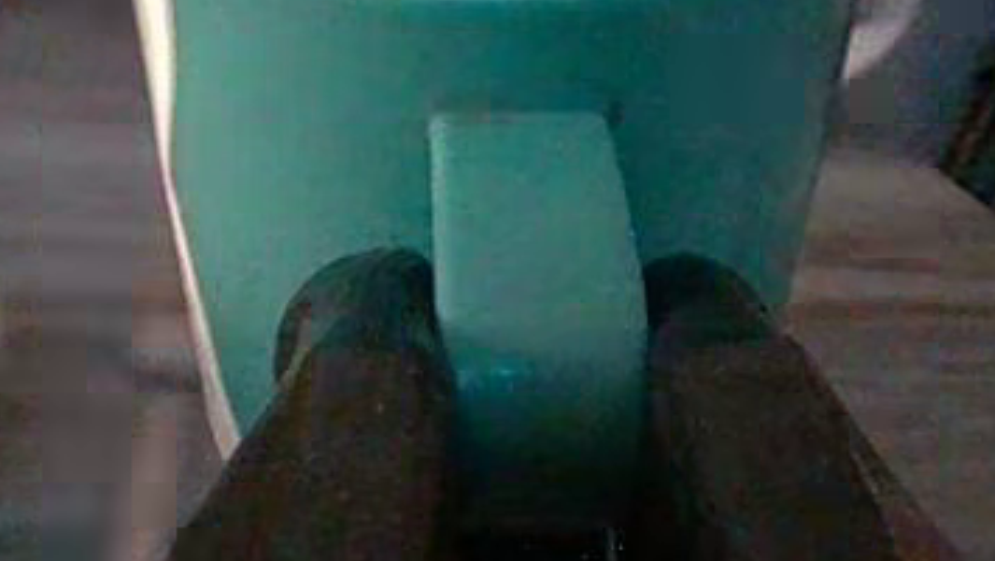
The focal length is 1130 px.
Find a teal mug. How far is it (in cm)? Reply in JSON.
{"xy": [517, 32], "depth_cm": 8.7}
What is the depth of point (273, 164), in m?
0.104
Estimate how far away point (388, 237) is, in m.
0.101
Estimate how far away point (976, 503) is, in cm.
26.5
